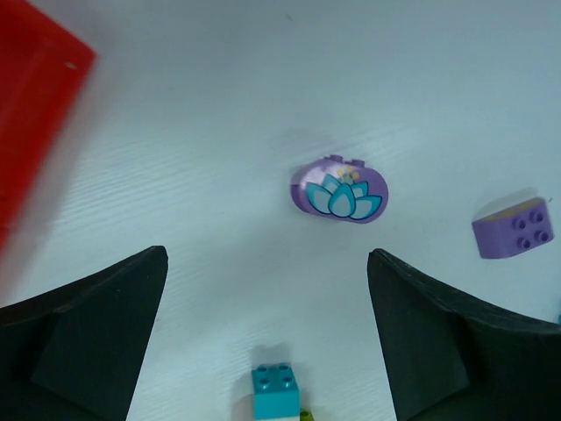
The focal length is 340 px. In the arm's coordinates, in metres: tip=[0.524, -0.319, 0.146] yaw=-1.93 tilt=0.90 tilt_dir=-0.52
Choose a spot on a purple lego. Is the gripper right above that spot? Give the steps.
Purple lego: pixel (519, 228)
Where the gripper would land: (241, 238)
Gap right in the image ≈ 0.210 m
Gap up in the image ≈ 0.009 m
Image right, in the arm's axes = (cos(yaw), sin(yaw)) = (cos(-1.93), sin(-1.93)) = (-0.352, -0.936)
Image up, in the arm's axes = (-sin(yaw), cos(yaw)) = (0.936, -0.352)
Move = gap right × image right + gap up × image up = 0.210 × (-0.352, -0.936) + 0.009 × (0.936, -0.352) = (-0.065, -0.200) m
New position = tip + move = (0.524, -0.319) + (-0.065, -0.200) = (0.459, -0.519) m
Distance to move = √((-0.065)² + (-0.200)²) = 0.210 m
Lined up (within 0.02 m)? 0.210 ≥ 0.02, so no
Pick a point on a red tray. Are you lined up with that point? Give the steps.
Red tray: pixel (46, 63)
Where the gripper would land: (241, 238)
Gap right in the image ≈ -0.112 m
Gap up in the image ≈ 0.100 m
Image right, in the arm's axes = (cos(yaw), sin(yaw)) = (cos(-1.93), sin(-1.93)) = (-0.352, -0.936)
Image up, in the arm's axes = (-sin(yaw), cos(yaw)) = (0.936, -0.352)
Move = gap right × image right + gap up × image up = -0.112 × (-0.352, -0.936) + 0.100 × (0.936, -0.352) = (0.133, 0.070) m
New position = tip + move = (0.524, -0.319) + (0.133, 0.070) = (0.657, -0.249) m
Distance to move = √(0.133² + 0.070²) = 0.150 m
Lined up (within 0.02 m)? 0.150 ≥ 0.02, so no
